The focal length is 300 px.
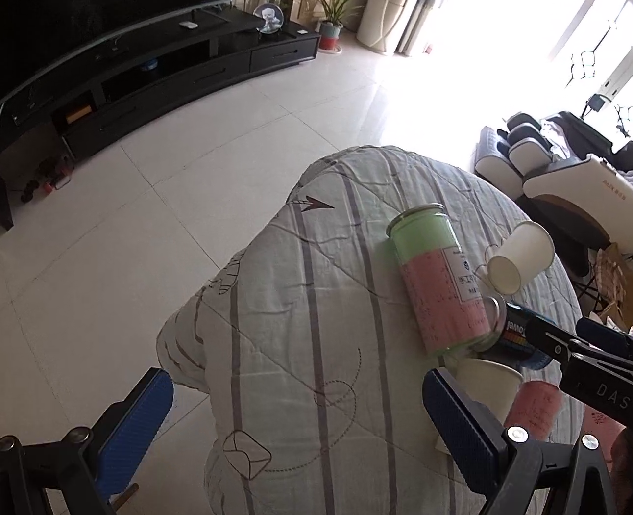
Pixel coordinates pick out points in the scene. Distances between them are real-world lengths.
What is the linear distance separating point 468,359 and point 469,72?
10.583 feet

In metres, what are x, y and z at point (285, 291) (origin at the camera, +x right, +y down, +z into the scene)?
(-0.027, 0.029, 0.264)

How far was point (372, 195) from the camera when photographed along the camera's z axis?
339 millimetres

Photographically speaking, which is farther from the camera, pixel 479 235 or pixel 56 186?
pixel 56 186

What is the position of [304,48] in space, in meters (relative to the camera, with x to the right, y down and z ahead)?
(-0.052, -1.303, 1.554)

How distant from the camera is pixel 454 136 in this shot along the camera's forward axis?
172.0 cm

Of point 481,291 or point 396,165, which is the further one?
point 396,165

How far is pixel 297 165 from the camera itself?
4.160ft

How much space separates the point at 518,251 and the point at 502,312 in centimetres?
9.5

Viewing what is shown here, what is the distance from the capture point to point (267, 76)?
5.073 feet

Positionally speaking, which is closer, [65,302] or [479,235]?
[479,235]

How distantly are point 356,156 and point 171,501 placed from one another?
3.336ft

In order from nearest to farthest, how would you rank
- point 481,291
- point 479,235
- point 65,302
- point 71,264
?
point 481,291 < point 479,235 < point 65,302 < point 71,264

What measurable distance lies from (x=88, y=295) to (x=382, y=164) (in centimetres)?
102.2

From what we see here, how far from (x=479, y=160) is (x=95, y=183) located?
6.512 feet

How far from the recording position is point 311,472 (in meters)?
0.202

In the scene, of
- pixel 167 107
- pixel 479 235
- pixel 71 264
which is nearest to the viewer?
pixel 479 235

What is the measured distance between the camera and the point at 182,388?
0.780 meters

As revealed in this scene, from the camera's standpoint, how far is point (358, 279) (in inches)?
11.30

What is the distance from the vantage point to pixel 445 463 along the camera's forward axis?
0.226 m

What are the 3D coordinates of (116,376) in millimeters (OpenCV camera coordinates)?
(-630, 367, 748)

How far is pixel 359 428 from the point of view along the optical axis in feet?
0.744

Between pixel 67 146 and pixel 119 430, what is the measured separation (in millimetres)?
1405
